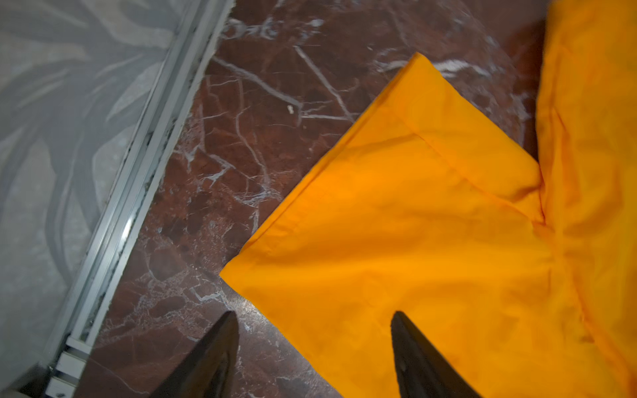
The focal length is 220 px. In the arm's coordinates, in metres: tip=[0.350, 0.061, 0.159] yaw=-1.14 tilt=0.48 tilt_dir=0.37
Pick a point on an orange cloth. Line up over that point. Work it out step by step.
Orange cloth: at (428, 224)
Spot straight below the gripper: (310, 250)
Error right in the picture ~ 0.126 m
Error up in the picture ~ 0.026 m
Picture right, in the arm's axes = (cos(yaw), sin(yaw)) = (cos(-1.14), sin(-1.14)) = (0.418, -0.909)
Picture up, in the arm's axes = (-sin(yaw), cos(yaw)) = (0.909, 0.418)
Move = error right * picture right + error up * picture up = 0.126 * (0.418, -0.909) + 0.026 * (0.909, 0.418) = (0.076, -0.104) m
Goal = tip + move = (0.350, 0.061) + (0.076, -0.104) = (0.426, -0.043) m
Length of the move = sqrt(0.076**2 + (-0.104)**2) = 0.129 m
Already lined up (within 0.02 m)? 0.129 >= 0.02, so no
